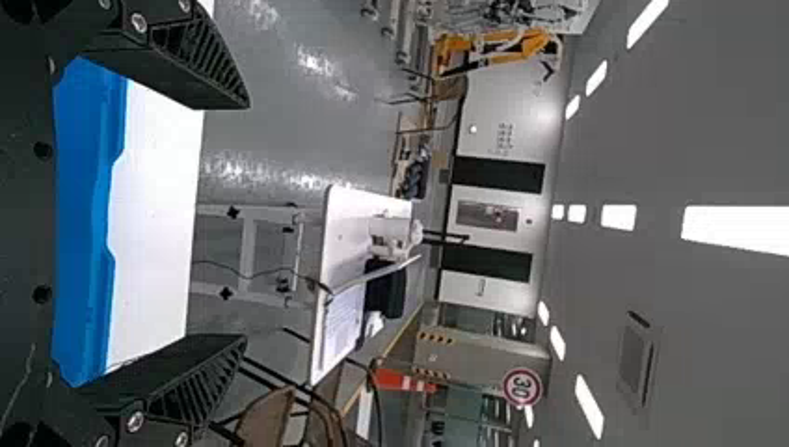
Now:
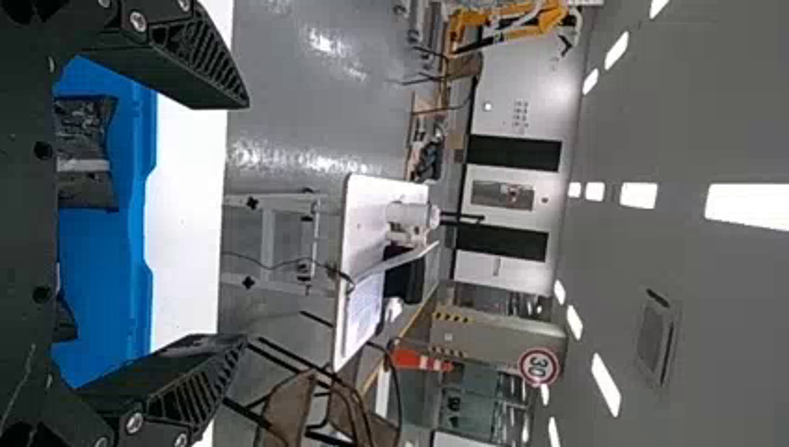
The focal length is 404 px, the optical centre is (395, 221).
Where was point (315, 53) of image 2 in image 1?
[302, 69]
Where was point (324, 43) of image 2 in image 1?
[311, 61]
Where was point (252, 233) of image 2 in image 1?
[231, 244]
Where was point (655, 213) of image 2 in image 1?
[635, 234]
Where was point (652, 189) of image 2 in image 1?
[631, 211]
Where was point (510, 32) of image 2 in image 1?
[494, 57]
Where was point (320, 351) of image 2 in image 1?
[299, 367]
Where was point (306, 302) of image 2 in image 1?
[284, 316]
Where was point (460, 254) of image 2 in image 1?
[445, 274]
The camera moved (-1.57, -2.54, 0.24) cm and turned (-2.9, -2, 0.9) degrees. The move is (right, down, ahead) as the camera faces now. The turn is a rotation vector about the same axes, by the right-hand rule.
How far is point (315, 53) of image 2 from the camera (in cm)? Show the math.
Match in image 1: (302, 69)
Lens distortion: small
Corrected for the turn = (302, 69) rotated by (2.9, 2, -0.9) degrees = (312, 48)
Parallax in y = 48 - 53 = -5 px, too small to triangulate
Estimated depth ≈ 240.7 cm
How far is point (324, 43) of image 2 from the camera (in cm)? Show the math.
Match in image 1: (311, 61)
Lens distortion: small
Corrected for the turn = (311, 61) rotated by (2.9, 2, -0.9) degrees = (321, 39)
Parallax in y = 39 - 43 = -4 px, too small to triangulate
Estimated depth ≈ 249.3 cm
